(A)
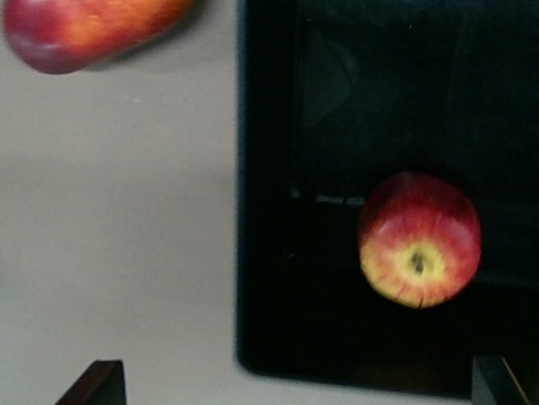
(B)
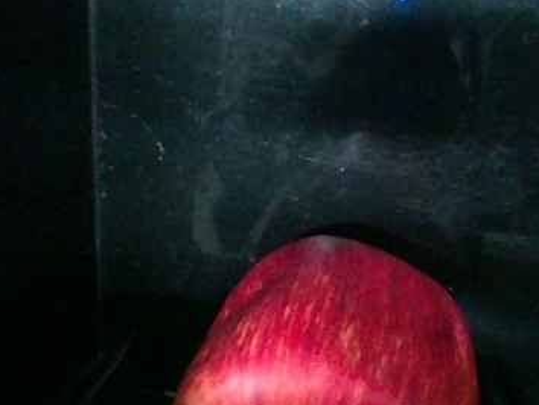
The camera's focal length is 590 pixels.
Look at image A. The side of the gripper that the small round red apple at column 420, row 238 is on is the right.
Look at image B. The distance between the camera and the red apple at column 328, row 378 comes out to 110 millimetres.
